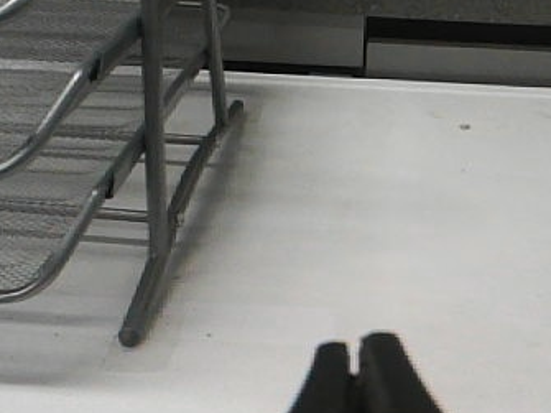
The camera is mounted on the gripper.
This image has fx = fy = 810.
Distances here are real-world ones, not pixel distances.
d(the spot at pixel column 489, row 305, the spot at pixel column 504, row 112):
0.248 m.
camera distance the spot at pixel column 479, row 60 minus the spot at pixel column 379, row 259:
0.207 m.
estimated 3D distance, the spot at pixel column 249, row 180 to the spot at pixel column 418, row 339:
0.187 m.
the spot at pixel column 249, row 180 depth estimate:
0.536 m.
the spot at pixel column 504, row 112 vs the spot at pixel column 418, row 339 closest:
The spot at pixel column 418, row 339.
